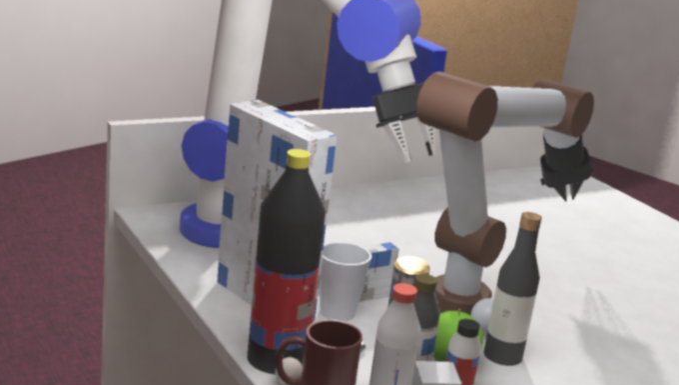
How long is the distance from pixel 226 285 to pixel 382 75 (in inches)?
16.57

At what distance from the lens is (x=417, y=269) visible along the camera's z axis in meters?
1.366

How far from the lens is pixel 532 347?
57.64 inches

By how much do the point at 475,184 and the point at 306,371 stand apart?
396 millimetres

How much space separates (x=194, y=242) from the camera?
65.65 inches

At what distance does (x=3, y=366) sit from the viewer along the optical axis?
8.143 feet

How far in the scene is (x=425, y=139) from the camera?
1.543 meters

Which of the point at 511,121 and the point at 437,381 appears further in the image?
the point at 511,121

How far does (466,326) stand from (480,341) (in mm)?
86

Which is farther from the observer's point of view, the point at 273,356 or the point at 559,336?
the point at 559,336

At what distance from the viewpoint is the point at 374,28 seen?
148.5 centimetres

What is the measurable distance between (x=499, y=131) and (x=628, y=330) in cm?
74.2

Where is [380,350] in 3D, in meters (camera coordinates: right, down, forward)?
(0.053, 0.203, 1.218)

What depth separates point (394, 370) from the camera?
3.993ft

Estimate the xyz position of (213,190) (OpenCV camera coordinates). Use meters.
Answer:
(-0.220, -0.003, 1.654)

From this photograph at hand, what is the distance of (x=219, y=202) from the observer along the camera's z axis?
5.449ft

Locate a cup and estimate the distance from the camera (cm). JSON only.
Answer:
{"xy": [342, 279], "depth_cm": 143.4}

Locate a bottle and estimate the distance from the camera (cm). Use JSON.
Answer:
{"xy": [465, 354], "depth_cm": 128.6}

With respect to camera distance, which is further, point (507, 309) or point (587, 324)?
point (587, 324)
